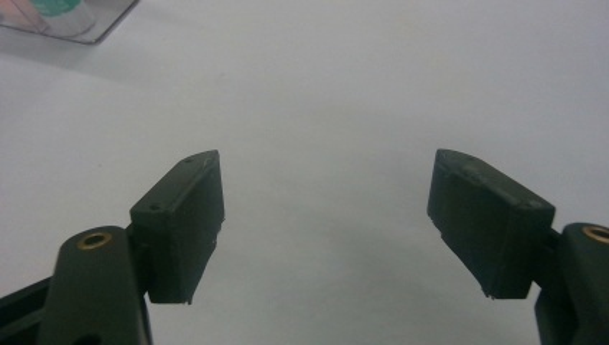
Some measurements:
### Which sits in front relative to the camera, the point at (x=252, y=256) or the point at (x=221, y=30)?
the point at (x=252, y=256)

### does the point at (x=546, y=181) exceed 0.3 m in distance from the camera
no

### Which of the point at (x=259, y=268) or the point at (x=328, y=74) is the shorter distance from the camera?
the point at (x=259, y=268)

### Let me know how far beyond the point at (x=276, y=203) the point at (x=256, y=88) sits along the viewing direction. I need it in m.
0.037 m

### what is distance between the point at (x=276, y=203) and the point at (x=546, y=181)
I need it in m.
0.127 m

